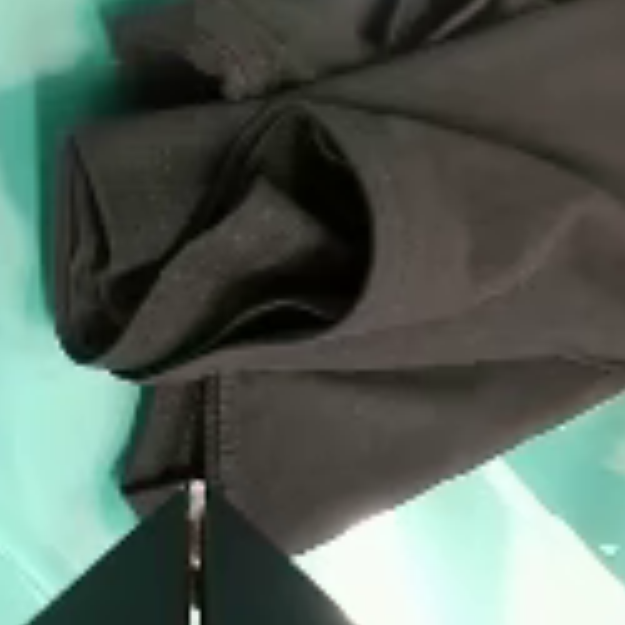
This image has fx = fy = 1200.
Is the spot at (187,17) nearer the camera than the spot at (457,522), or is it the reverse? the spot at (187,17)
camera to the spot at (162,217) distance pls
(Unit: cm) approx. 30.9 cm
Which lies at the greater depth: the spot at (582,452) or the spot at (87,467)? the spot at (582,452)
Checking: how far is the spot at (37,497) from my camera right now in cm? approx. 34.8 cm
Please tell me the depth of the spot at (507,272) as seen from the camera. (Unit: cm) approx. 35.3 cm
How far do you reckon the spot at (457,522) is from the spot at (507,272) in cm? approx. 15.5 cm
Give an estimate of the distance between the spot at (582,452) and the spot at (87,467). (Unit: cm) approx. 23.9 cm
